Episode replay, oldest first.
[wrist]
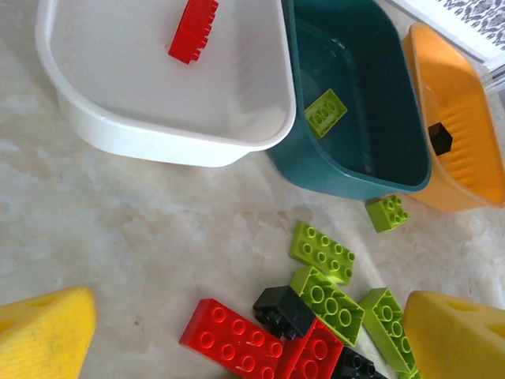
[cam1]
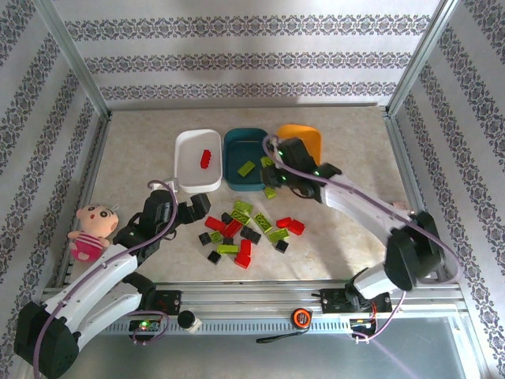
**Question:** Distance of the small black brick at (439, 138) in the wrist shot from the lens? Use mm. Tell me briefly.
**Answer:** Estimated at 414 millimetres.

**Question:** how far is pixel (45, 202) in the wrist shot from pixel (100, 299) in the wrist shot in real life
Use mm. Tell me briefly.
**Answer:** Estimated: 68 millimetres.

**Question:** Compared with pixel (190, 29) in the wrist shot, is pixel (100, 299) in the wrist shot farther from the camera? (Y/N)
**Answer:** N.

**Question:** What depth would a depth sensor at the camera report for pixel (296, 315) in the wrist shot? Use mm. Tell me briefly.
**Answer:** I'd say 213 millimetres.

